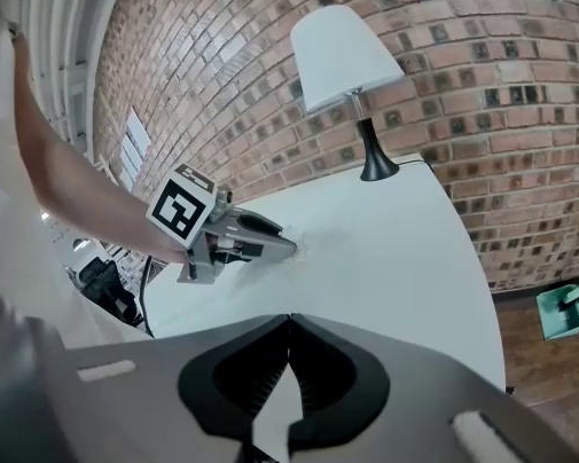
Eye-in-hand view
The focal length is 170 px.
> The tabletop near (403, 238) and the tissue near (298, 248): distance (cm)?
14.2 cm
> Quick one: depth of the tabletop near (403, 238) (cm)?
19.6 cm
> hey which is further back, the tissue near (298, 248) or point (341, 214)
point (341, 214)
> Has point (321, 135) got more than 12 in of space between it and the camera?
yes
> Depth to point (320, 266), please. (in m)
0.230 m
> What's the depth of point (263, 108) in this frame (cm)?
50.2 cm
